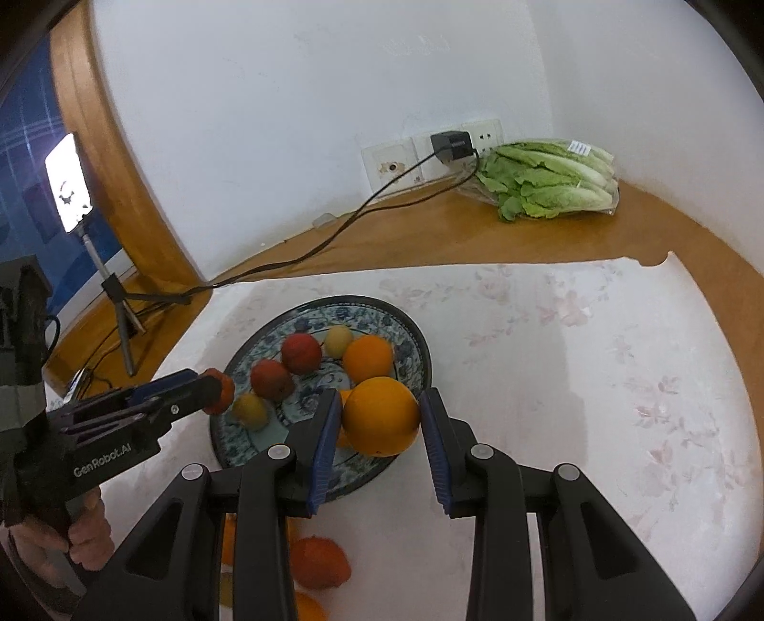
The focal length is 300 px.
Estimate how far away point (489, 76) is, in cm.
36.5
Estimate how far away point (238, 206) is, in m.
0.400
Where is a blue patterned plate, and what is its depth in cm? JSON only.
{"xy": [367, 315], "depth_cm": 23.9}
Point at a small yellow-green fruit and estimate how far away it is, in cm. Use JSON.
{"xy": [338, 337], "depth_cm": 21.3}
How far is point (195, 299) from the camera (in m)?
0.418
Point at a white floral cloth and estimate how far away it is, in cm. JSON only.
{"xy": [606, 367], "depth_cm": 15.5}
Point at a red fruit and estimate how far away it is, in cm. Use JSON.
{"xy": [301, 350], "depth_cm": 20.5}
